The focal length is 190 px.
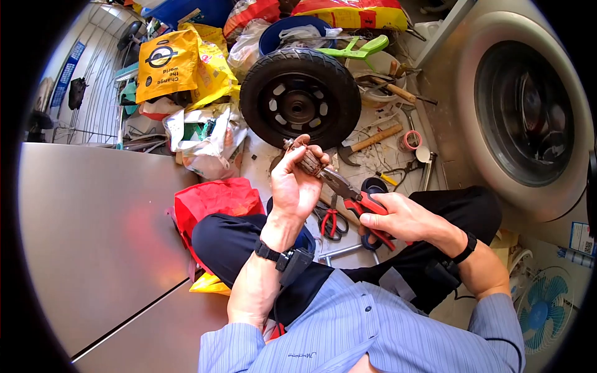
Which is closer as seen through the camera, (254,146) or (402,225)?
(402,225)

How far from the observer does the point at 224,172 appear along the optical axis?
27.35 inches

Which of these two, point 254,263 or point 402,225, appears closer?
point 402,225

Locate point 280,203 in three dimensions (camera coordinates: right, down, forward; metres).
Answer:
(-0.048, 0.016, 0.298)

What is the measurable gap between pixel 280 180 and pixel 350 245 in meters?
0.57

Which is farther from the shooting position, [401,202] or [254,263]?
[254,263]

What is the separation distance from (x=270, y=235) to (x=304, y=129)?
477 mm

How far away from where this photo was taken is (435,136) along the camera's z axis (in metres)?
0.60

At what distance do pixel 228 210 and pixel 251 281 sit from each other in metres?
0.34

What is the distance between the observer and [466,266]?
235mm

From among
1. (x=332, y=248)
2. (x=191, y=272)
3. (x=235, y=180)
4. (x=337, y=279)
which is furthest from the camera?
(x=332, y=248)

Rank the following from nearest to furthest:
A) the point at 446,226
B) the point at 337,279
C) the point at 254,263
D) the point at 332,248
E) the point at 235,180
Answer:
1. the point at 446,226
2. the point at 254,263
3. the point at 337,279
4. the point at 235,180
5. the point at 332,248

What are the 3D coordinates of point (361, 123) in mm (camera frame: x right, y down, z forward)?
(209, -286, 734)

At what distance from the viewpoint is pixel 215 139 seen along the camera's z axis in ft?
1.91

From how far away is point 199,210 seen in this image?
0.45m

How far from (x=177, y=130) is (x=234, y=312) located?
2.087ft

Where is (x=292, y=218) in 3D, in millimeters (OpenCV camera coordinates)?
(-31, 42, 309)

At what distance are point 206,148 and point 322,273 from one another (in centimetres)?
53.2

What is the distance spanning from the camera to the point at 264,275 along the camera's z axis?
0.30 meters

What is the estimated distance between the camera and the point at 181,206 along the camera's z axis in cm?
45.0

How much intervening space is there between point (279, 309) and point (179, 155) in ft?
2.10

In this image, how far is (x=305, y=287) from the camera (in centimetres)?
40.0

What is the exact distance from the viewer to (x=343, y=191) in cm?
30.9
